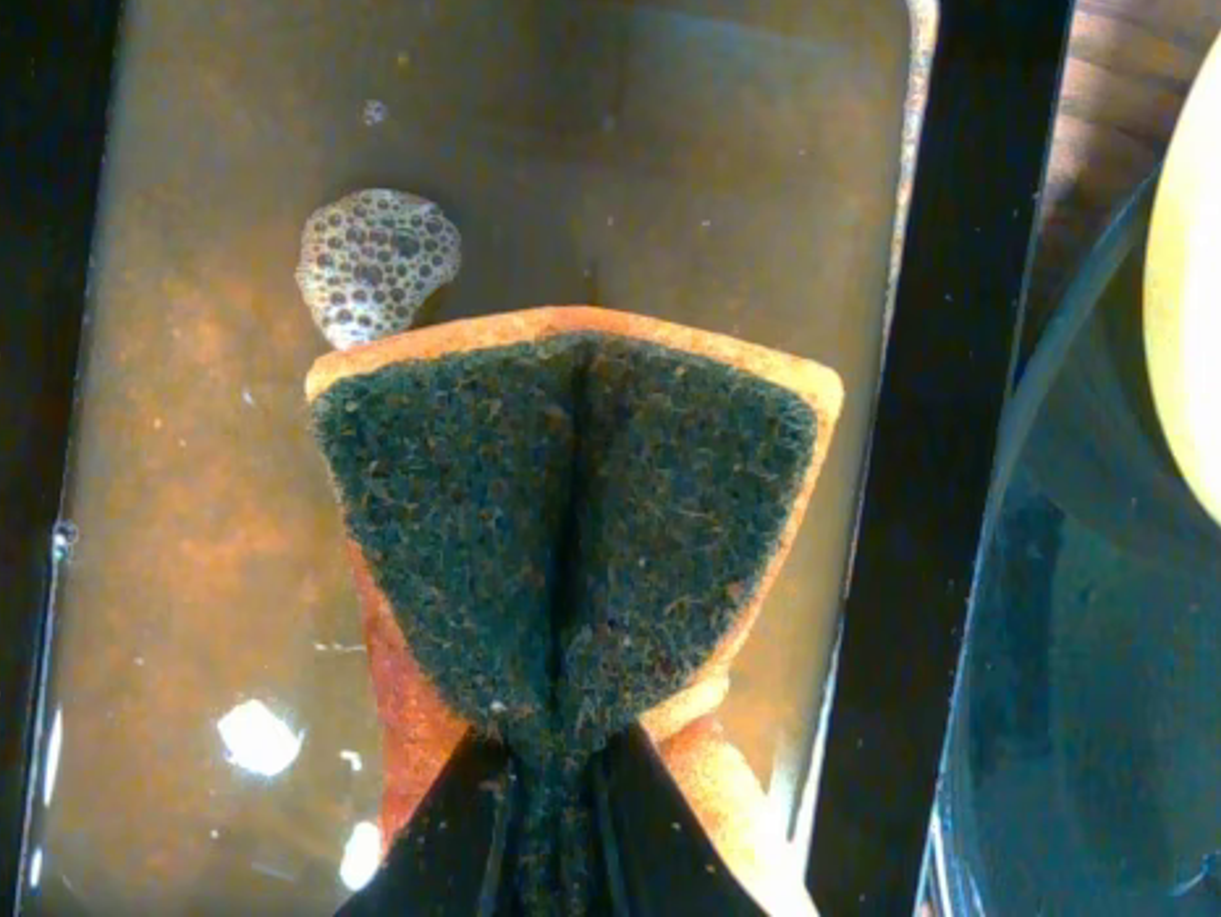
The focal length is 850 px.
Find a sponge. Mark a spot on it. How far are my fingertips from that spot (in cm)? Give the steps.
Where the fingertips would meet: pixel (543, 748), depth ≈ 9.5 cm
Sponge: pixel (572, 446), depth ≈ 8.8 cm
Ahead = object depth - fingertip depth = 8.8 - 9.5 = -0.7 cm
Right of the fingertips ≈ 0.3 cm
Down from the fingertips ≈ -3.4 cm
Total distance = sqrt(ahead^2 + right^2 + down^2) = sqrt((-0.7)^2 + 0.3^2 + (-3.4)^2) = 3.5 cm
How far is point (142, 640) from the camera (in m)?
0.179
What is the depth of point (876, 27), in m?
0.192
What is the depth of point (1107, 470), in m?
0.208
